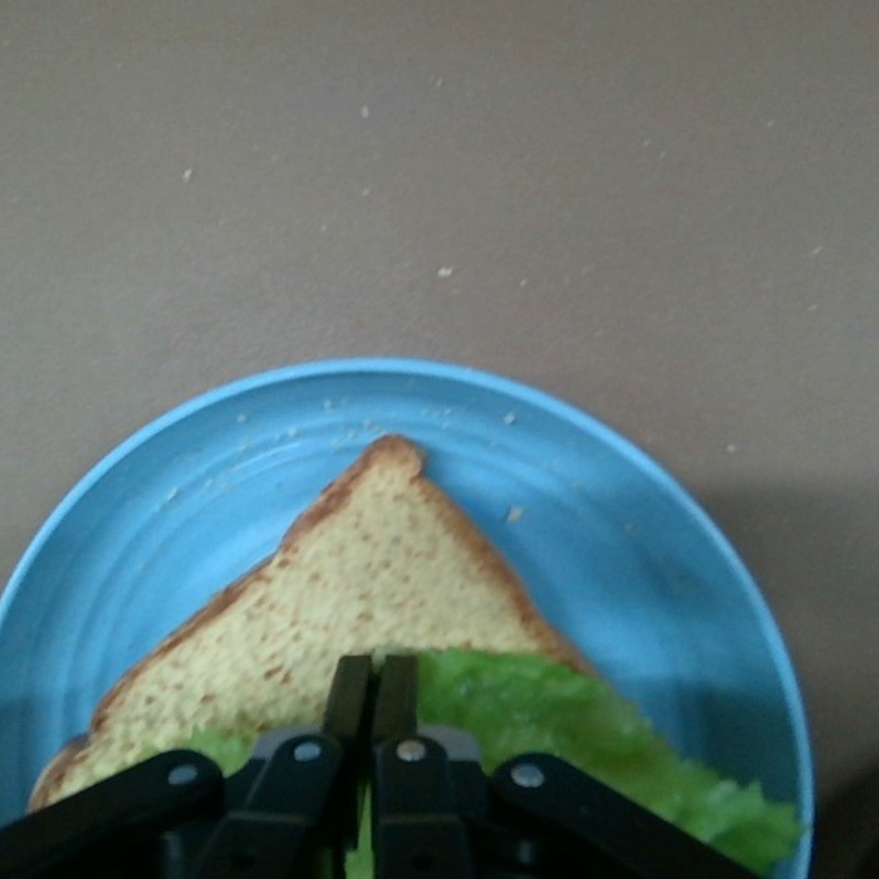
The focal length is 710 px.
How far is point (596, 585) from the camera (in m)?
0.176
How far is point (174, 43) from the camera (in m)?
0.198
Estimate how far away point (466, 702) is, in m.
0.150
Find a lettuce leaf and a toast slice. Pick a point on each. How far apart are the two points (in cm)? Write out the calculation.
Lettuce leaf: pixel (570, 724), depth ≈ 14.9 cm
Toast slice: pixel (334, 594), depth ≈ 16.8 cm
Gap across the image ≈ 5.7 cm
Depth gap = 16.8 − 14.9 = 1.9 cm
Total distance = √(gap across the image² + depth gap²) = √(5.7² + 1.9²) = 6.0 cm
